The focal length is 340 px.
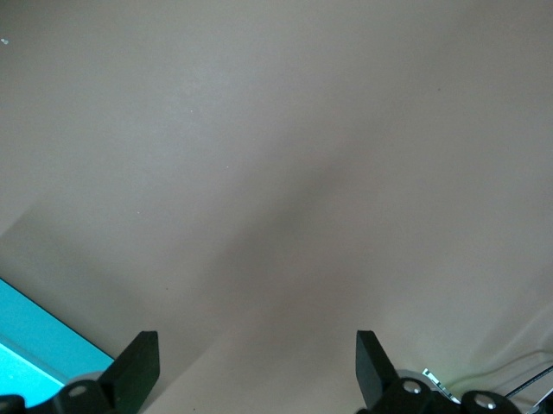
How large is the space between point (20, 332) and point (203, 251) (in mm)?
255

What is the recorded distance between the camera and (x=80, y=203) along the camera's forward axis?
0.47 m

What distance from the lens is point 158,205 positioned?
49.0cm

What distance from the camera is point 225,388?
1.872 feet

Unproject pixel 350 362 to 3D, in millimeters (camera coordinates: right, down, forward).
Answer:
(128, 274, 599)

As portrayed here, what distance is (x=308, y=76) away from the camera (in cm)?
48.7

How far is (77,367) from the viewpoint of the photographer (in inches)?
18.11

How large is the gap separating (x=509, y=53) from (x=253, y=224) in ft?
1.60

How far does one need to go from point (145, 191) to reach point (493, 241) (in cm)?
59.4

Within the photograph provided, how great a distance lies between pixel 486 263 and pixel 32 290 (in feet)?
2.45

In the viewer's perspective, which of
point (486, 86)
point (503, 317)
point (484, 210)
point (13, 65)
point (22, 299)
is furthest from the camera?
point (503, 317)

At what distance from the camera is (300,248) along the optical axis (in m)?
0.54

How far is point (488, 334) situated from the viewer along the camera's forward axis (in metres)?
0.64

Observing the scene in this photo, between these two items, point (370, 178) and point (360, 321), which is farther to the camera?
point (360, 321)

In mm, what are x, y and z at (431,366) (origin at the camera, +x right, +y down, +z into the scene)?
(289, 297, 630)

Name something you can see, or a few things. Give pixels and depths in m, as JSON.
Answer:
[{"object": "teal bin", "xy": [35, 345], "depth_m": 0.436}]

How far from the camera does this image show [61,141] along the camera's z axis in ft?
1.49

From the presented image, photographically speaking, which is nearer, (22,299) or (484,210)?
(22,299)
